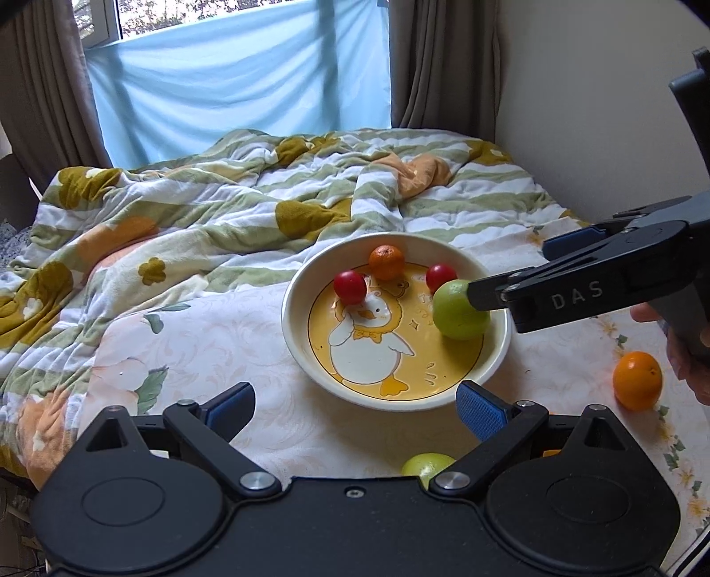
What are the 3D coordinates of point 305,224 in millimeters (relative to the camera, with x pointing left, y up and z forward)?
(105, 178, 669)

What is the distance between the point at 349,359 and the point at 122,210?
2.487ft

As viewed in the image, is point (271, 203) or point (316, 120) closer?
point (271, 203)

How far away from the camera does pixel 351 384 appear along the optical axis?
0.835 feet

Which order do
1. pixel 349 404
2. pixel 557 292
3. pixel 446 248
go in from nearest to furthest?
pixel 557 292 → pixel 349 404 → pixel 446 248

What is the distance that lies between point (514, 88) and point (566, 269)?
125.9 centimetres

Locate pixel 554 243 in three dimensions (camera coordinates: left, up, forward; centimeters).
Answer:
(-13.5, 4.5, 19.3)

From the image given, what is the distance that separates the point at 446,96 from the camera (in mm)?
1126

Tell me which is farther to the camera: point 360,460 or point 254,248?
point 254,248

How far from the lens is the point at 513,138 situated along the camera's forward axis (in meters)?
1.057

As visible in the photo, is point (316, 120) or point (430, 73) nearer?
point (430, 73)

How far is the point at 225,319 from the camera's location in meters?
0.311

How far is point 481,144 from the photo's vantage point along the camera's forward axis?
3.307 feet

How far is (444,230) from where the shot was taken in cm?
70.3

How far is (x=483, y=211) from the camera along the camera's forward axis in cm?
74.2

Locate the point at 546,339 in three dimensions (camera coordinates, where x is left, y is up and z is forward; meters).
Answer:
(-0.185, -0.028, 0.281)

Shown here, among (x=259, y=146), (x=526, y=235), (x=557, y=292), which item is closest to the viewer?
(x=557, y=292)

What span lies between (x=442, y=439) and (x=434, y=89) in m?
1.327

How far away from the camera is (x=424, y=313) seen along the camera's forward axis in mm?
301

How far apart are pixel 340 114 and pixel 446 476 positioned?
1.500 meters

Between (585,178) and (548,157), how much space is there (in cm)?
18.5

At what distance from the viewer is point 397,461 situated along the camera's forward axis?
218 mm

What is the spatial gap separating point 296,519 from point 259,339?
0.256m
